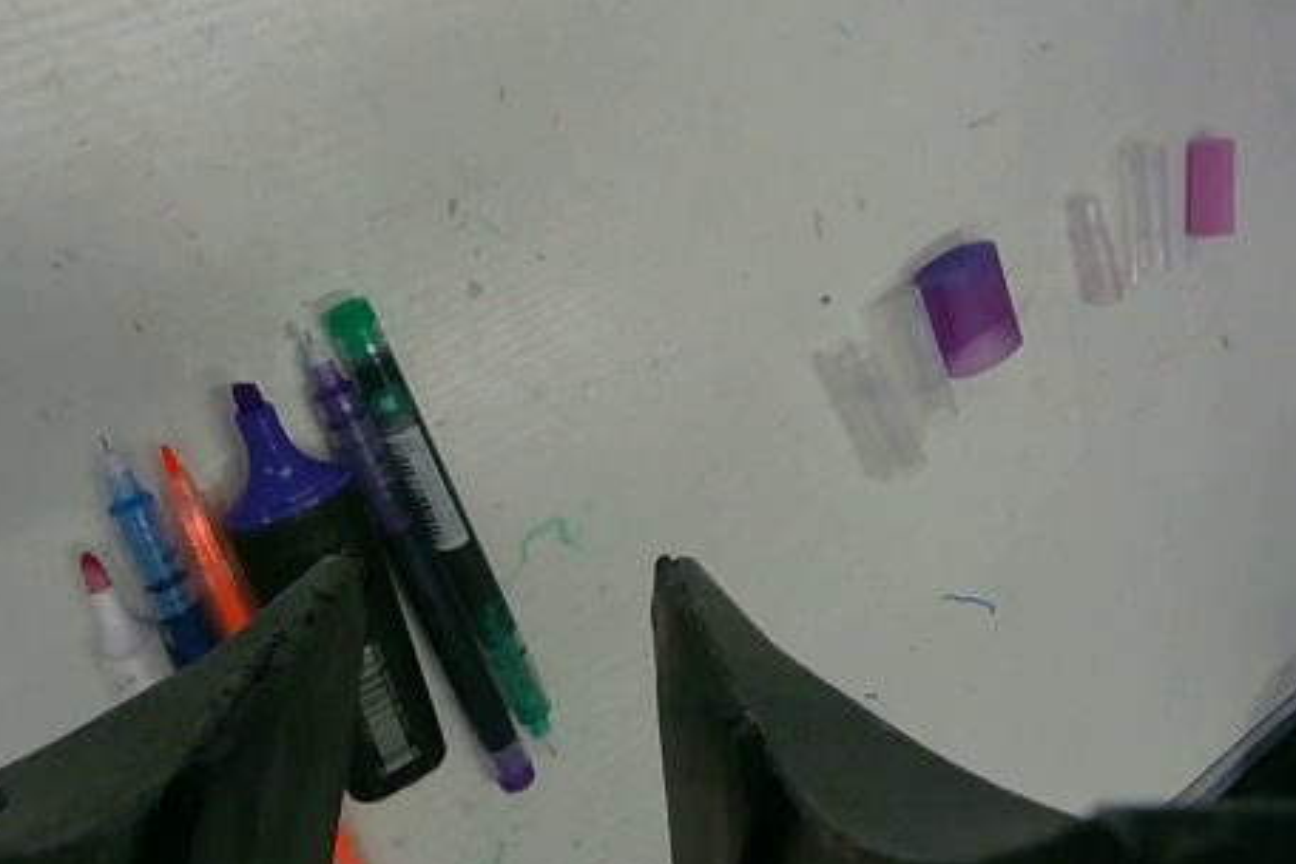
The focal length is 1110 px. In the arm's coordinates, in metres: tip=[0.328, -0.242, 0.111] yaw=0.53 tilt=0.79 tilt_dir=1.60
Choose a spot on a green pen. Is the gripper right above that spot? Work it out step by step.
Green pen: at (351, 322)
Spot straight below the gripper: (343, 437)
Error right in the image ≈ 0.003 m
Error up in the image ≈ 0.024 m
Image right, in the arm's axes = (cos(yaw), sin(yaw)) = (cos(0.53), sin(0.53)) = (0.863, 0.506)
Image up, in the arm's axes = (-sin(yaw), cos(yaw)) = (-0.506, 0.863)
Move = error right × image right + error up × image up = 0.003 × (0.863, 0.506) + 0.024 × (-0.506, 0.863) = (-0.010, 0.022) m
Target = tip + move = (0.328, -0.242) + (-0.010, 0.022) = (0.318, -0.220) m
Distance to move = √((-0.010)² + 0.022²) = 0.024 m
Lined up (within 0.02 m)? 0.024 ≥ 0.02, so no
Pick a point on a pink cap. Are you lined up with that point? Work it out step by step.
Pink cap: at (1209, 154)
Spot straight below the gripper: (343, 437)
Error right in the image ≈ 0.282 m
Error up in the image ≈ 0.064 m
Image right, in the arm's axes = (cos(yaw), sin(yaw)) = (cos(0.53), sin(0.53)) = (0.863, 0.506)
Image up, in the arm's axes = (-sin(yaw), cos(yaw)) = (-0.506, 0.863)
Move = error right × image right + error up × image up = 0.282 × (0.863, 0.506) + 0.064 × (-0.506, 0.863) = (0.211, 0.198) m
Target = tip + move = (0.328, -0.242) + (0.211, 0.198) = (0.539, -0.044) m
Distance to move = √(0.211² + 0.198²) = 0.289 m
Lined up (within 0.02 m)? 0.289 ≥ 0.02, so no
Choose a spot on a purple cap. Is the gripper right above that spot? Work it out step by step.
Purple cap: at (962, 288)
Spot straight below the gripper: (343, 437)
Error right in the image ≈ 0.170 m
Error up in the image ≈ 0.025 m
Image right, in the arm's axes = (cos(yaw), sin(yaw)) = (cos(0.53), sin(0.53)) = (0.863, 0.506)
Image up, in the arm's axes = (-sin(yaw), cos(yaw)) = (-0.506, 0.863)
Move = error right × image right + error up × image up = 0.170 × (0.863, 0.506) + 0.025 × (-0.506, 0.863) = (0.134, 0.108) m
Target = tip + move = (0.328, -0.242) + (0.134, 0.108) = (0.462, -0.134) m
Distance to move = √(0.134² + 0.108²) = 0.172 m
Lined up (within 0.02 m)? 0.172 ≥ 0.02, so no
